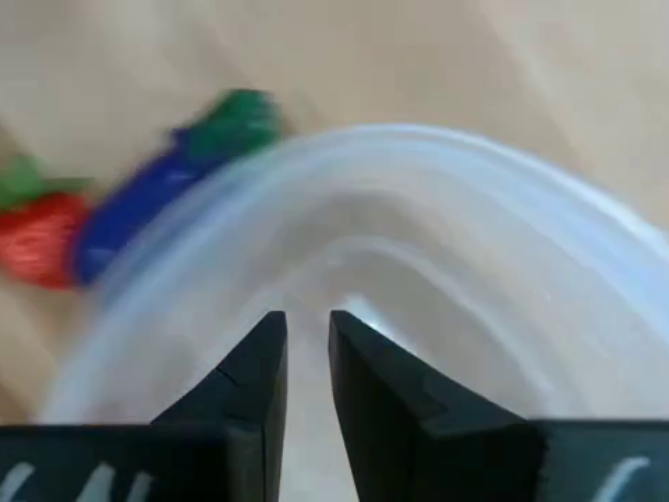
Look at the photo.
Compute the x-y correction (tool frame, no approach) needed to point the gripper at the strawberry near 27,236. 79 mm to the left / 16 mm up
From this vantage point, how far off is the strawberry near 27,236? 127 mm
